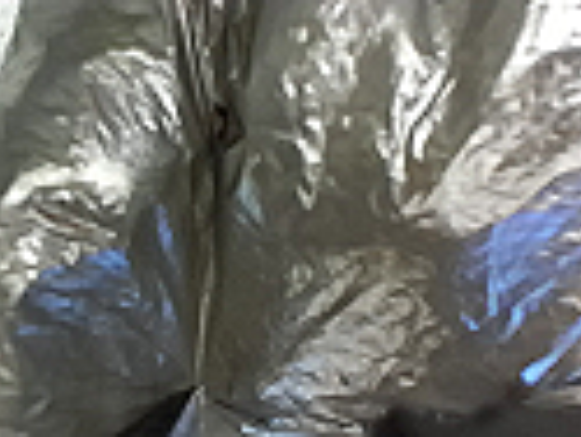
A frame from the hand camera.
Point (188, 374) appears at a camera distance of 13 centimetres.
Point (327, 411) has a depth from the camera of 14 centimetres.
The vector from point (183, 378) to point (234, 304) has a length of 3 centimetres.
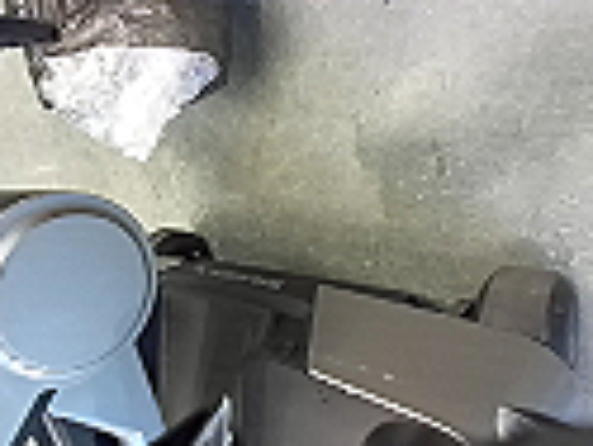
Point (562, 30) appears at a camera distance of 38 centimetres.
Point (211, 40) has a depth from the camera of 51 centimetres.
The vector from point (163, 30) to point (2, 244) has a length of 31 centimetres.
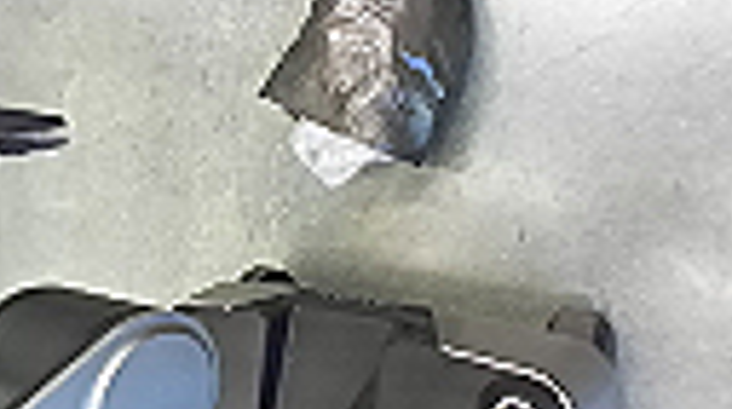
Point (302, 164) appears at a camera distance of 103 centimetres.
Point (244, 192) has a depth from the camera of 113 centimetres.
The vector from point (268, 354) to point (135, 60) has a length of 94 centimetres.
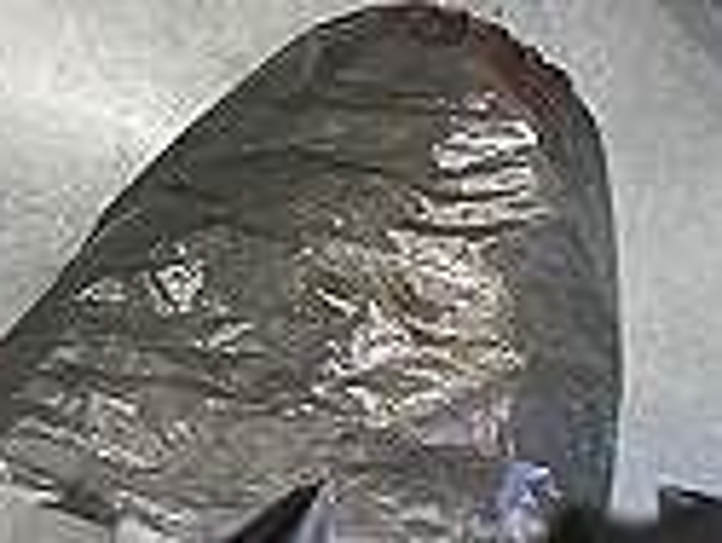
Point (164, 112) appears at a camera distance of 35 centimetres.
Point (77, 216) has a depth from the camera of 32 centimetres.
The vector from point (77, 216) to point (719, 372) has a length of 75 centimetres.
